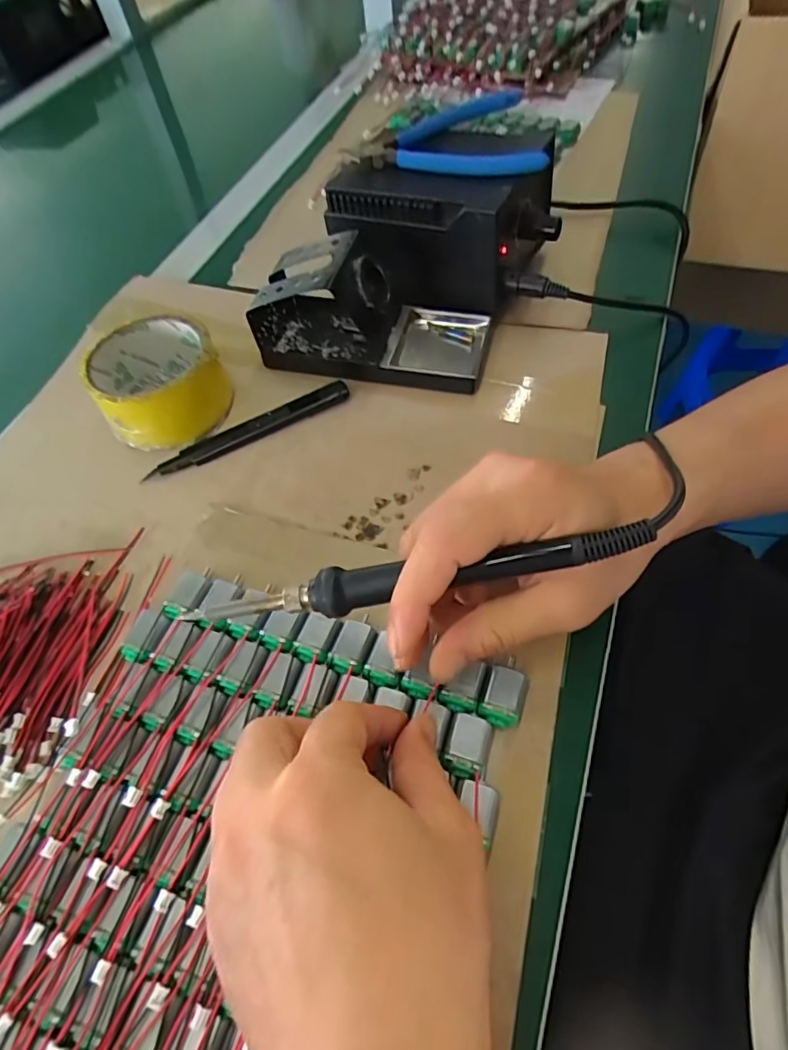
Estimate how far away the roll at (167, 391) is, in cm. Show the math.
Opposite edges: (128, 323), (189, 444)
Physical size ~ 9.4 cm
Size in pixels = sqrt((189 - 128)**2 + (444 - 323)**2) = 136 px
Focal length ~ 550 px
Depth = focal length * physical size / size in pixels = 550 * 9.4 / 136 = 38.0 cm
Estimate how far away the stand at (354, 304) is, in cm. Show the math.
Opposite edges: (252, 299), (492, 331)
Physical size ~ 17.2 cm
Size in pixels = sqrt((492 - 252)**2 + (331 - 299)**2) = 242 px
Depth = focal length * physical size / size in pixels = 550 * 17.2 / 242 = 39.1 cm
